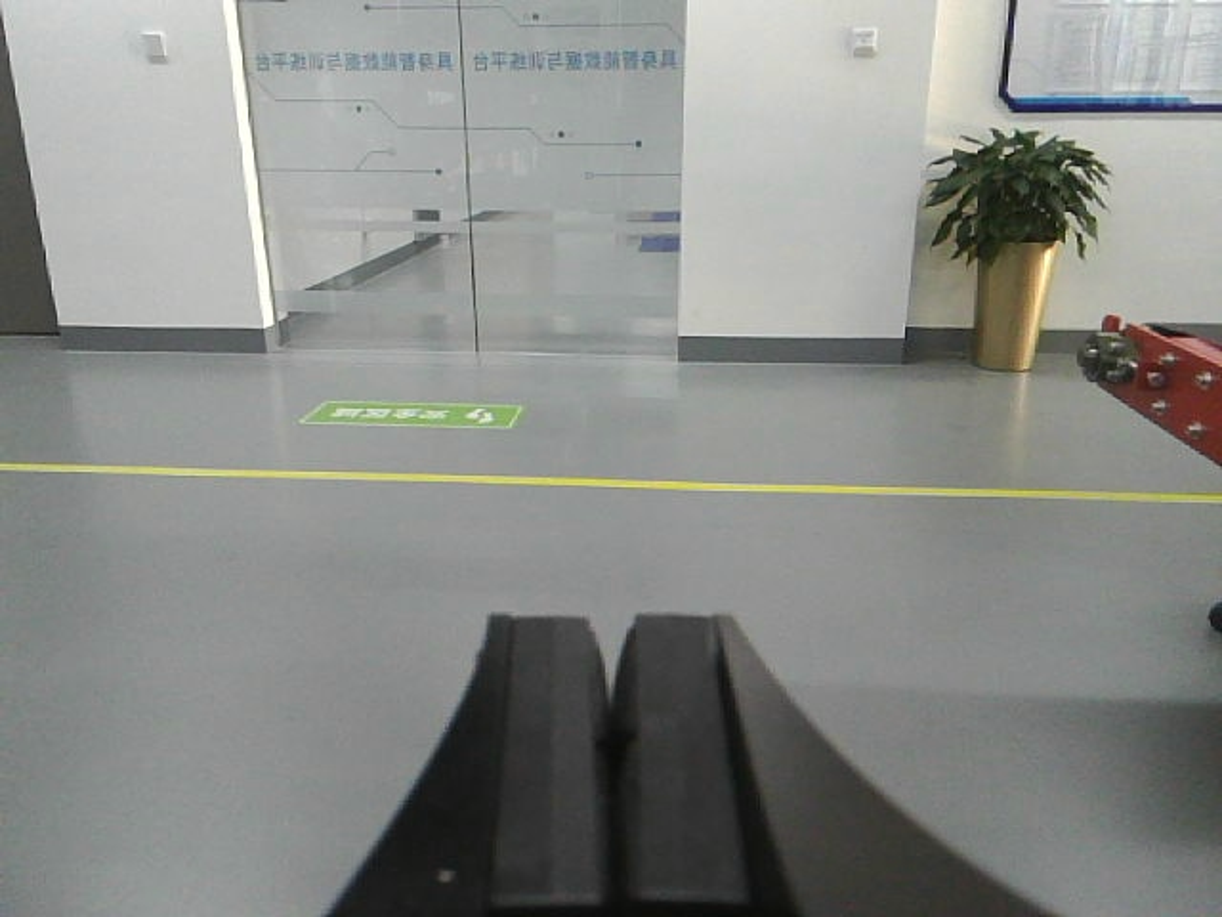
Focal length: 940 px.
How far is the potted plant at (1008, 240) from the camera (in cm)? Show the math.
Real span: about 88.8 cm
Endpoints: (987, 368), (1026, 132)
Span in the image = sqrt((1026 - 987)^2 + (368 - 132)^2) = 239 px
Depth = focal length * real span / span in the image = 940 * 88.8 / 239 = 349.3 cm
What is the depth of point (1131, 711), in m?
1.636
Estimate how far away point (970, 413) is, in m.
3.173
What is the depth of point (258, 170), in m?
3.914
